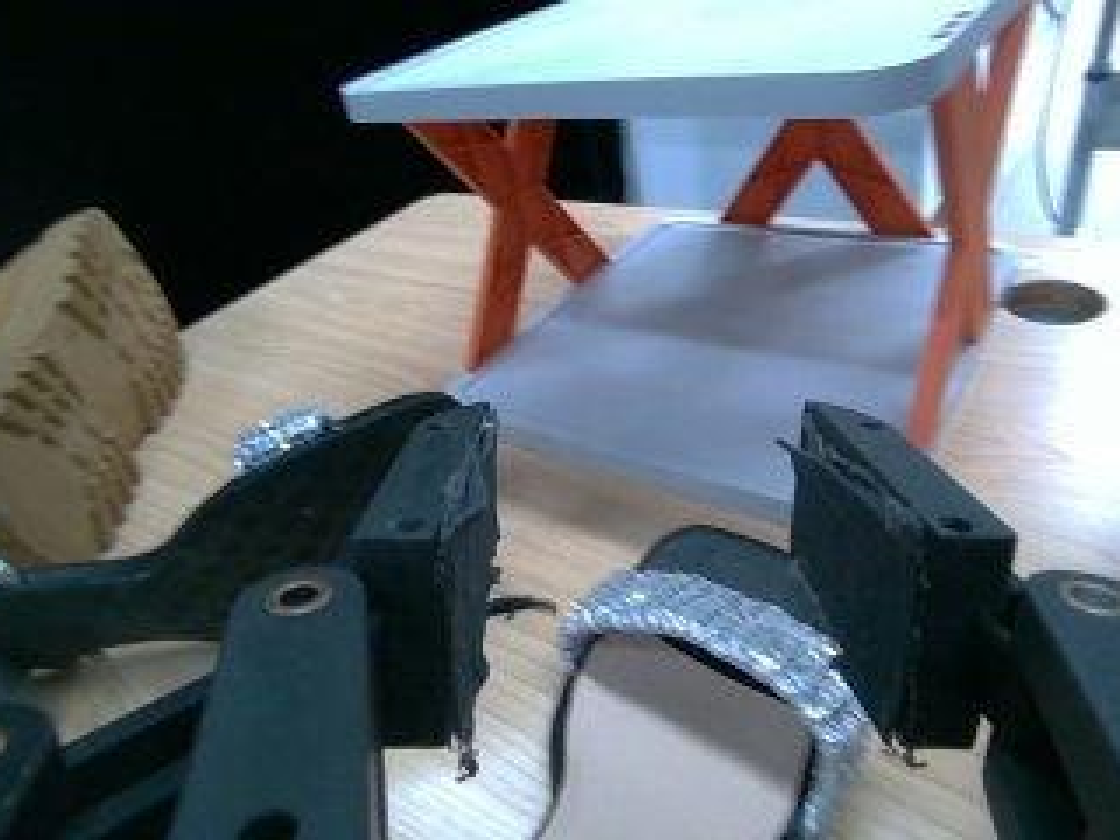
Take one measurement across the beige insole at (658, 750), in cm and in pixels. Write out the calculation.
True span ~ 6.8 cm
Opposite edges: (567, 730), (799, 782)
Apparent span = sqrt((799 - 567)**2 + (782 - 730)**2) = 238 px
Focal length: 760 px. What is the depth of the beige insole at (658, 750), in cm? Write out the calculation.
Depth = focal length * true span / apparent span = 760 * 6.8 / 238 = 21.7 cm
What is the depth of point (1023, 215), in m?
1.825
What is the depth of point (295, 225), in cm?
111.3
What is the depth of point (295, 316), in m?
0.561
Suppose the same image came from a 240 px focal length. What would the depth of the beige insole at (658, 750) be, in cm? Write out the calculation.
Depth = focal length * true span / apparent span = 240 * 6.8 / 238 = 6.9 cm
